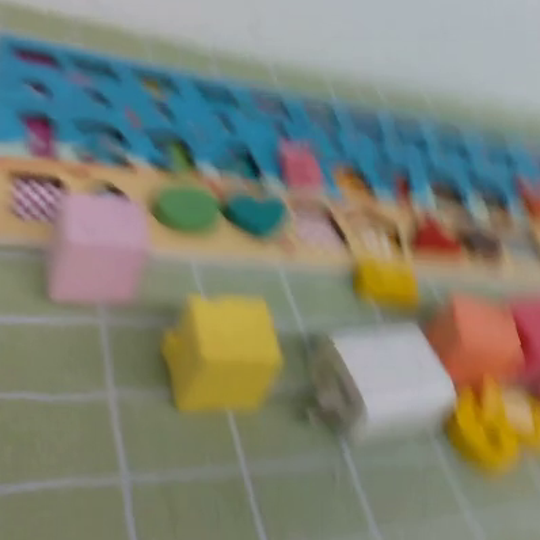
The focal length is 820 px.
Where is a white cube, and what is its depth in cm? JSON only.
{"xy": [381, 380], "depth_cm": 36.4}
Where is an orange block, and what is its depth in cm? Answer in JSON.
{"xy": [472, 335], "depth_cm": 40.4}
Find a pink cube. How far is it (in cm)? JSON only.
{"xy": [98, 254], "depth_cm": 35.3}
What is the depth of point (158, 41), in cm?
58.3
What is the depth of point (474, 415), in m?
0.400
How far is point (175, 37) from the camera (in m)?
0.601
